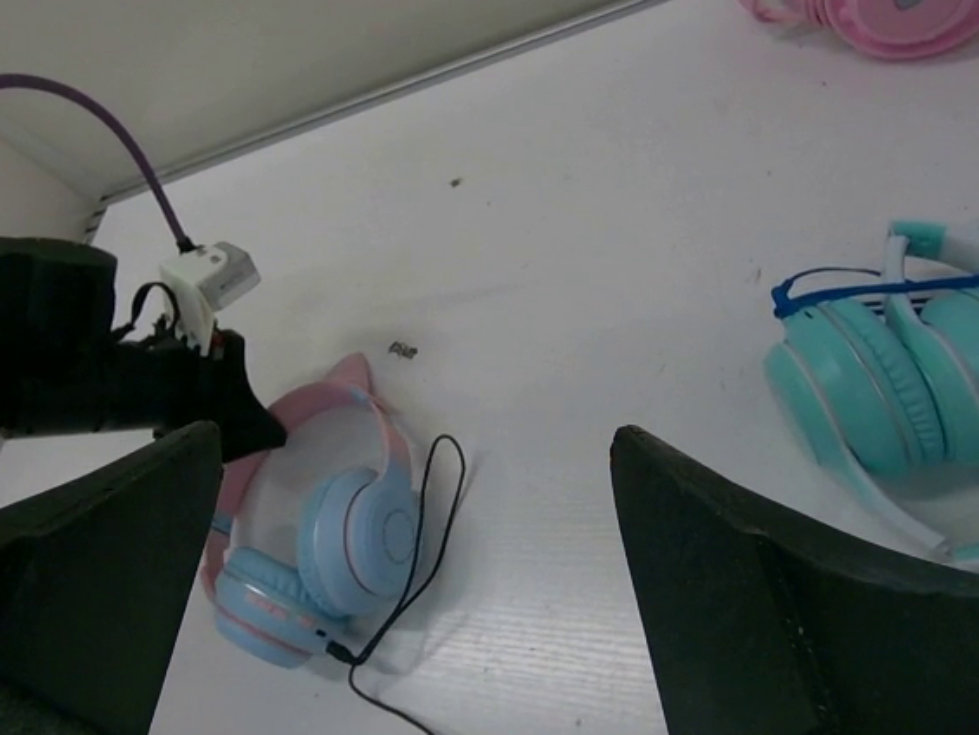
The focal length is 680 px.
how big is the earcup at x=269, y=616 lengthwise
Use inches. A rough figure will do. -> 3 in
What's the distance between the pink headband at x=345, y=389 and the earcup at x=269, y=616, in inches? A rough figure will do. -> 7 in
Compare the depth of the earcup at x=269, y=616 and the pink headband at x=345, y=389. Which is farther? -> The pink headband
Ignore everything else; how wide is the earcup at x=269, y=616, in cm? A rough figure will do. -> 5 cm
